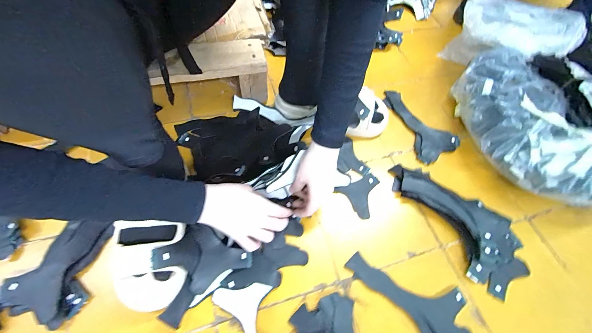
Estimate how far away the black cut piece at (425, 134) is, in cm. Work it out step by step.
Edge pixels: (384, 92), (458, 147)
Real span: about 21.4 cm
Span in pixels = sqrt((458 - 384)^2 + (147 - 92)^2) = 92 px
Focal length: about 250 px
Distance = focal length * real span / span in pixels = 250 * 21.4 / 92 = 58.2 cm
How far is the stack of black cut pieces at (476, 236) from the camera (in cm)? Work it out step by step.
Edge pixels: (392, 166), (505, 298)
Real span: about 32.2 cm
Span in pixels = sqrt((505 - 392)^2 + (298 - 166)^2) = 174 px
Distance = focal length * real span / span in pixels = 250 * 32.2 / 174 = 46.3 cm
